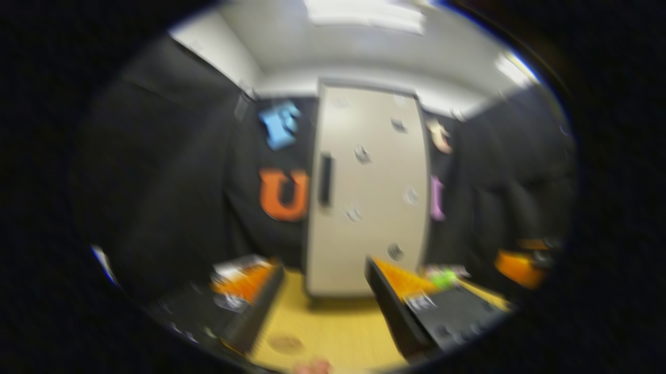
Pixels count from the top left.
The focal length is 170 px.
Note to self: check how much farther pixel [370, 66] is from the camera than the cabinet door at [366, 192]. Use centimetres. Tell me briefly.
Just about 98.9cm.

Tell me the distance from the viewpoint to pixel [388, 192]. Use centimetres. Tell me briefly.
Around 46.7cm.

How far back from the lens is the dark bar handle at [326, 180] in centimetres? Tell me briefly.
Estimated at 46.1cm.

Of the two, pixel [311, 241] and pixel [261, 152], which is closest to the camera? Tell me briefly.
Closer: pixel [311, 241]

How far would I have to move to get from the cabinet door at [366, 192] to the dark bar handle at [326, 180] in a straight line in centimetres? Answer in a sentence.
It comes to 12.4cm.

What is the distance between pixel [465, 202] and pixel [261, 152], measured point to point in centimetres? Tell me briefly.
Roughly 147.1cm.

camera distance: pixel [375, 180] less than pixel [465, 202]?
yep

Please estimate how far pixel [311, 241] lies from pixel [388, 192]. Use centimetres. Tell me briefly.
Looks like 27.6cm.

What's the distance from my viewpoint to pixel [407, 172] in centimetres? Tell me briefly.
Around 47.3cm.

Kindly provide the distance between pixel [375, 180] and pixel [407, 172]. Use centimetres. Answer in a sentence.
It comes to 11.1cm.

